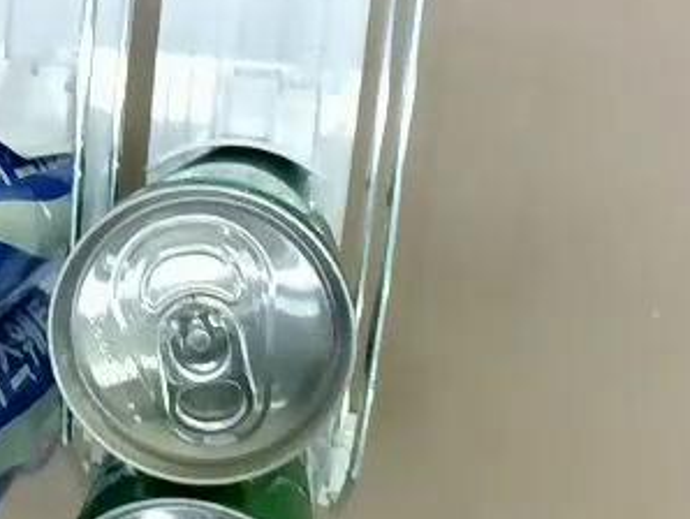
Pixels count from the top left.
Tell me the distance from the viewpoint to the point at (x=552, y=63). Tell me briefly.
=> The camera is separated from the point at (x=552, y=63) by 10.7 in.
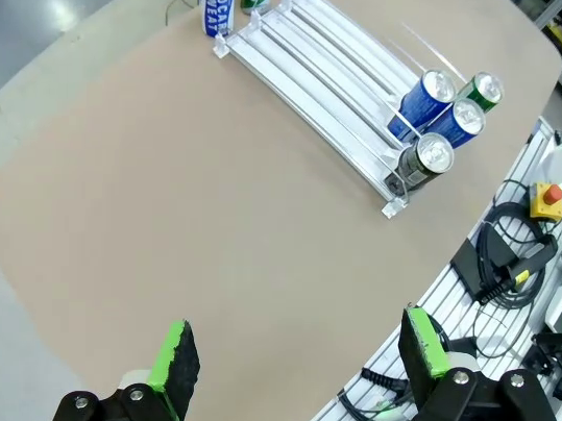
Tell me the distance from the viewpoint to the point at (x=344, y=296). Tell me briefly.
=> The camera is separated from the point at (x=344, y=296) by 20.1 in.
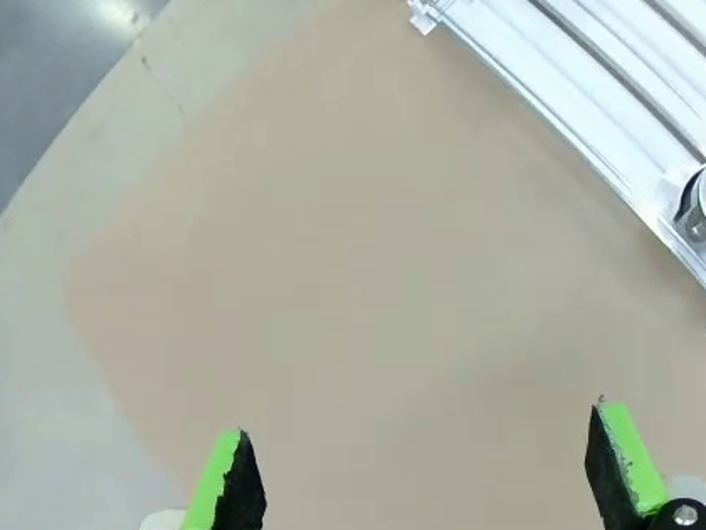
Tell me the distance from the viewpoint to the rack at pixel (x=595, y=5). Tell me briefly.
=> The camera is separated from the rack at pixel (x=595, y=5) by 18.3 in.
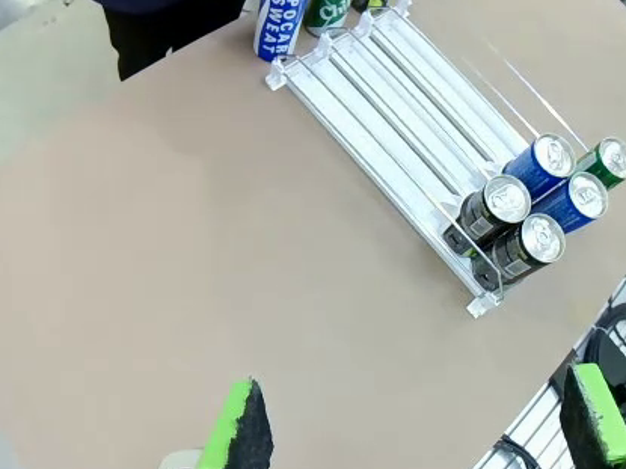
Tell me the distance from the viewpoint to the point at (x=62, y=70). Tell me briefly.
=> The camera is separated from the point at (x=62, y=70) by 62.3 in.
